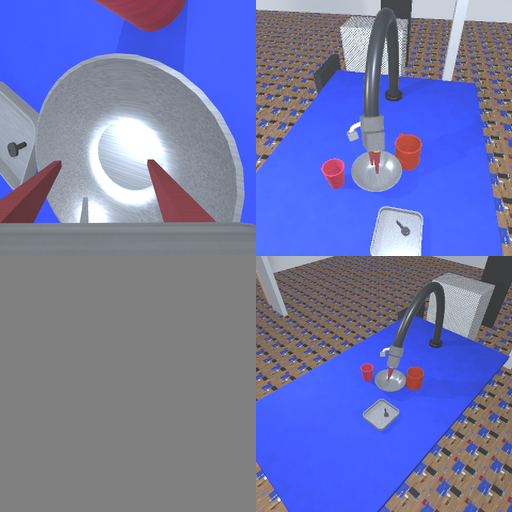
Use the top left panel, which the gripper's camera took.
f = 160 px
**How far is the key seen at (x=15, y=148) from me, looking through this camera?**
Somewhere near 23.7 centimeters.

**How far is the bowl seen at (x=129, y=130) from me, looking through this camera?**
Somewhere near 15.4 centimeters.

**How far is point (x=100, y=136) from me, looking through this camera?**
Somewhere near 16.9 centimeters.

